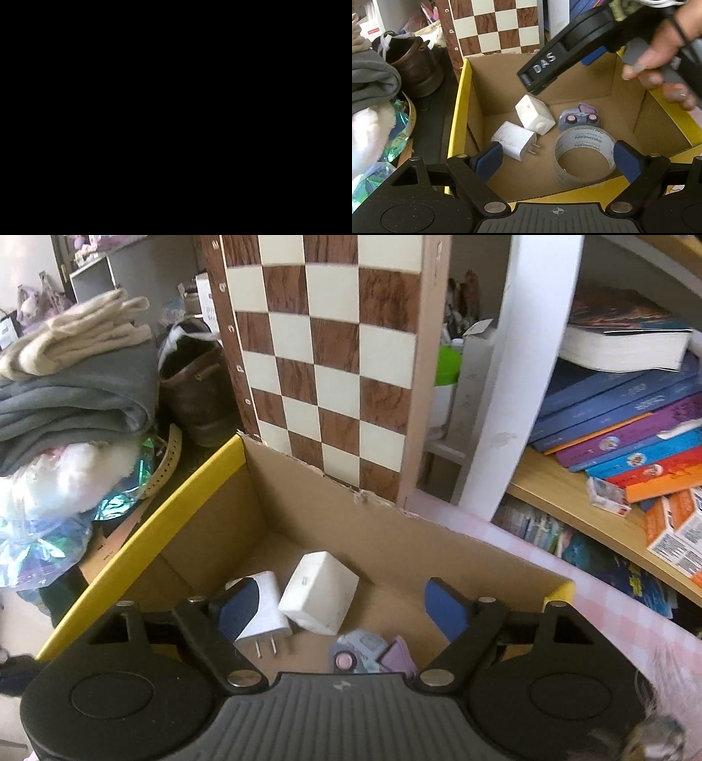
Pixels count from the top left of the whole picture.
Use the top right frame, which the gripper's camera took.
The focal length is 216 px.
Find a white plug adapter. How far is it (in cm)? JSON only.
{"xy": [513, 143], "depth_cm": 27.9}
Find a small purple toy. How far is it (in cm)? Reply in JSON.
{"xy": [579, 119], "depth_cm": 29.5}
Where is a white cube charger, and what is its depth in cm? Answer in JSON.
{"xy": [534, 113], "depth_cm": 29.8}
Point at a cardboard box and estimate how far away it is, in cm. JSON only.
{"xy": [459, 113], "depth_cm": 20.6}
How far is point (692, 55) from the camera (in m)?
0.11
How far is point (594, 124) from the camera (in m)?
0.30
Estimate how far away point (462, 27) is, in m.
0.28
